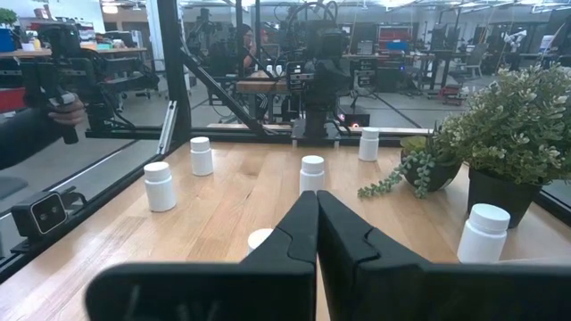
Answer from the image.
forward end effector travel left to the cap seen at (x=488, y=217) ... 17.8 cm
lateral move to align with the cap seen at (x=488, y=217) ... right: 21.1 cm
the white bottle seen at (x=484, y=234) left/right from fingers ... right: 20.9 cm
